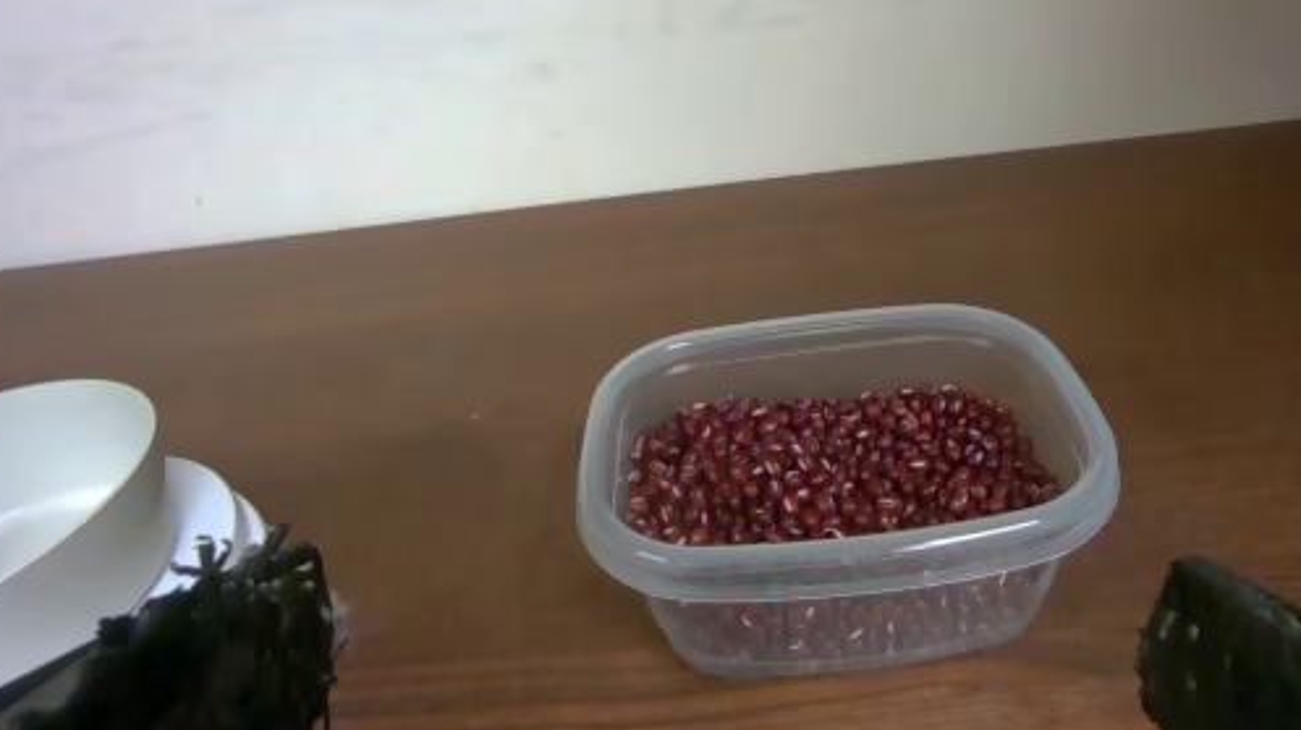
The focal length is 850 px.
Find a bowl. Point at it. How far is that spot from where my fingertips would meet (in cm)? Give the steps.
Where the fingertips would meet: at (747, 593), depth ≈ 9.5 cm
Bowl: at (799, 608), depth ≈ 24.2 cm
Forward = object depth - fingertip depth = 24.2 - 9.5 = 14.7 cm
Right of the fingertips ≈ 1.5 cm
Down from the fingertips ≈ 5.9 cm
Straight-line distance = √(forward² + right² + down²) = √(14.7² + 1.5² + 5.9²) = 15.9 cm
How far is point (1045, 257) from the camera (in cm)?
49.0
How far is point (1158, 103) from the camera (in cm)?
61.8
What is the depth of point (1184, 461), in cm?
34.0
